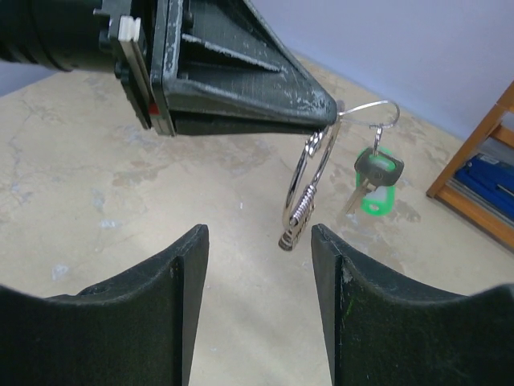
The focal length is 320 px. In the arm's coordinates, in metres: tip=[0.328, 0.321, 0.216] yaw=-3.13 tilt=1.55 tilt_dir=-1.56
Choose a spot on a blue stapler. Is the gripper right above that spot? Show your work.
Blue stapler: pixel (487, 176)
Going straight down, the gripper lands at: (254, 339)
Offset right in the picture ≈ 0.299 m
Offset up in the picture ≈ 0.191 m
Picture right, in the arm's axes = (cos(yaw), sin(yaw)) = (cos(-3.13), sin(-3.13)) = (-1.000, -0.012)
Picture up, in the arm's axes = (-sin(yaw), cos(yaw)) = (0.012, -1.000)
Move = offset right × picture right + offset up × picture up = 0.299 × (-1.000, -0.012) + 0.191 × (0.012, -1.000) = (-0.297, -0.195) m
New position = tip + move = (0.328, 0.321) + (-0.297, -0.195) = (0.031, 0.126) m
Length of the move = √((-0.297)² + (-0.195)²) = 0.355 m
Lined up (within 0.02 m)? 0.355 ≥ 0.02, so no
